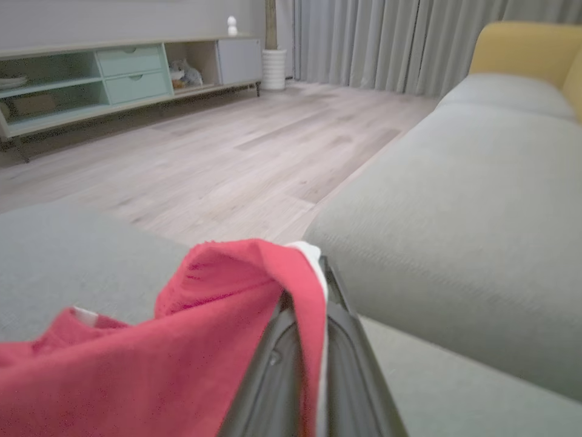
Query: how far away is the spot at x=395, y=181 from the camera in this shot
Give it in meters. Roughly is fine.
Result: Approximately 0.6 m.
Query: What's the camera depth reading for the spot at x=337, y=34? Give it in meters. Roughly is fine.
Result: Approximately 3.3 m.
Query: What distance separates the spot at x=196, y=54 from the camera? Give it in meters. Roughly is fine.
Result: Approximately 2.5 m.
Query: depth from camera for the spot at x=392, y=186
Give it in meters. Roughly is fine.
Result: Approximately 0.5 m.
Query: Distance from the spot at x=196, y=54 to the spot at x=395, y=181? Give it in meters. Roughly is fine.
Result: Approximately 2.5 m.
